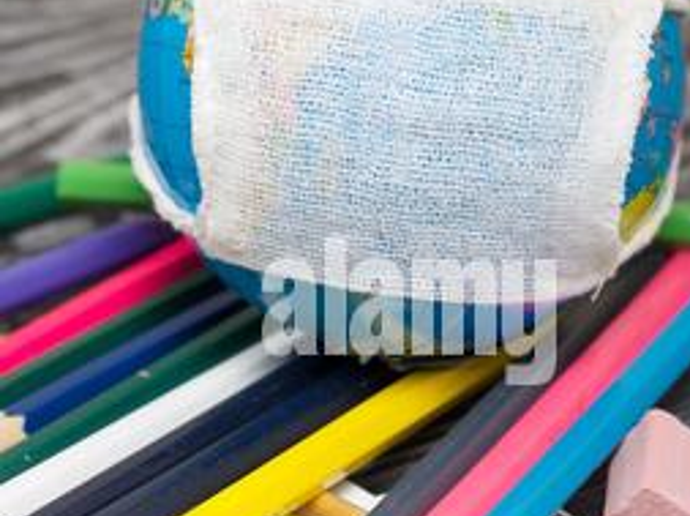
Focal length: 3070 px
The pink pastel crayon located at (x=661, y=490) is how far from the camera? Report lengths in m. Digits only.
0.520
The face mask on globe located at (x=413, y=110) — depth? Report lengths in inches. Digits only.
20.2
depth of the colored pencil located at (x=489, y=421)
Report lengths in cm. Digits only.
53.0
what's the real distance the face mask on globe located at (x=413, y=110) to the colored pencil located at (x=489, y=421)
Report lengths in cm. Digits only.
5.7
